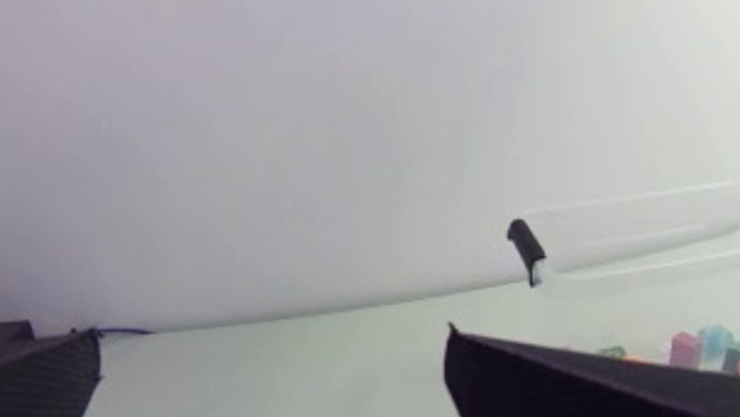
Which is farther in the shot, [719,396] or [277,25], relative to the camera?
[277,25]

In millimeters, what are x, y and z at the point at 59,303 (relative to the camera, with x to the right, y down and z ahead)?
(-491, 157, 778)

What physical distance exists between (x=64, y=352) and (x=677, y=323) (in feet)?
1.493

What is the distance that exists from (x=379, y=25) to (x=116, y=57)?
0.369m

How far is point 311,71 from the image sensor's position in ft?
2.390

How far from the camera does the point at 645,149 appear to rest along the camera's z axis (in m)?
0.802

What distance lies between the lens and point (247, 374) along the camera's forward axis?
65.5 centimetres

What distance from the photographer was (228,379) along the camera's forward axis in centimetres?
64.9

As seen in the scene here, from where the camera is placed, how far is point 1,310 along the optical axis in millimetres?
771

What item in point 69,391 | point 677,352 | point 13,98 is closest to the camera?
point 69,391

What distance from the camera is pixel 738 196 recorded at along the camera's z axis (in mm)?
508

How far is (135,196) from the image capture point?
0.748 metres

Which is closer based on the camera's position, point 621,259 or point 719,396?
point 719,396

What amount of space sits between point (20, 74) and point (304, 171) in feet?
1.473

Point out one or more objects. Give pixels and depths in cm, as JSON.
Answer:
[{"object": "container", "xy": [660, 242], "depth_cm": 53.3}]

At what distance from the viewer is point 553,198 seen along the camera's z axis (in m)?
0.806

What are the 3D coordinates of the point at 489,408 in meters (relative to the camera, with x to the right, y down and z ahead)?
(0.022, 0.035, 0.093)

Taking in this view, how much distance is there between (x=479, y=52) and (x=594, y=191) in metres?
0.278
